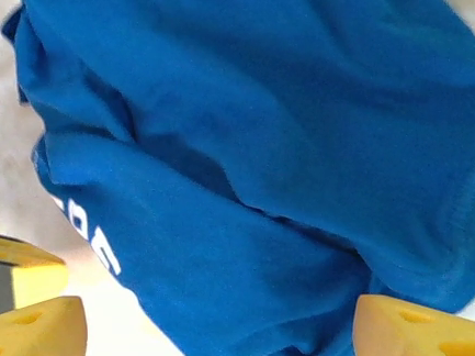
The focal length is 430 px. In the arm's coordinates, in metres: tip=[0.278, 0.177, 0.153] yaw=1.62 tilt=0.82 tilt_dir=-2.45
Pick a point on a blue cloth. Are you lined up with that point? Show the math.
Blue cloth: pixel (267, 108)
Spot straight below the gripper: (354, 275)
Error right in the picture ≈ -0.029 m
Error up in the picture ≈ 0.073 m
Picture right, in the arm's axes = (cos(yaw), sin(yaw)) = (cos(1.62), sin(1.62)) = (-0.049, 0.999)
Picture up, in the arm's axes = (-sin(yaw), cos(yaw)) = (-0.999, -0.049)
Move = error right * picture right + error up * picture up = -0.029 * (-0.049, 0.999) + 0.073 * (-0.999, -0.049) = (-0.072, -0.033) m
Target = tip + move = (0.278, 0.177) + (-0.072, -0.033) = (0.206, 0.144) m
Length of the move = sqrt((-0.072)^2 + (-0.033)^2) = 0.079 m
Lined up (within 0.02 m)? 0.079 >= 0.02, so no
